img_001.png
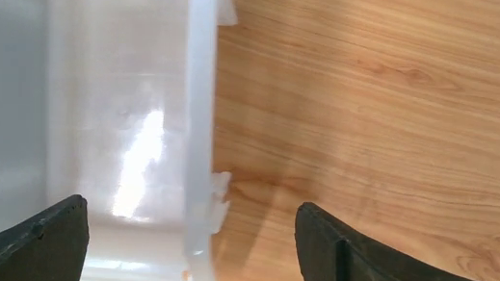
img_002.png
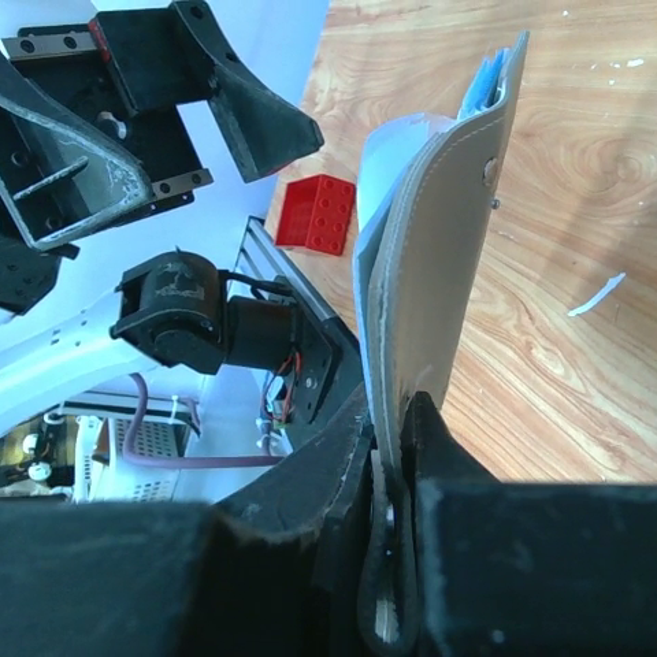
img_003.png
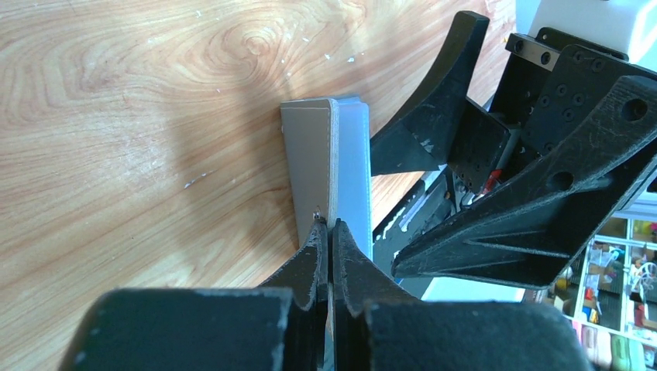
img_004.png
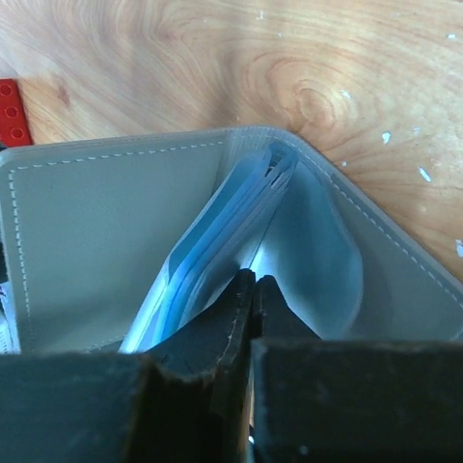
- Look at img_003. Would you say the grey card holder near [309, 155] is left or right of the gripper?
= left
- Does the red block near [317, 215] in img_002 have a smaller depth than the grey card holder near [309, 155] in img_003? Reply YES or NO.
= NO.
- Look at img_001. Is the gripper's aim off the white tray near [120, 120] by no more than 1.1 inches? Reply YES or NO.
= NO.
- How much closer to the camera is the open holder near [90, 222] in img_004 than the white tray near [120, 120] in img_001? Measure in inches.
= 5.1
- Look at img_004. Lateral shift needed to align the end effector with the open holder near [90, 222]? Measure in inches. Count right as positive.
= -1.6
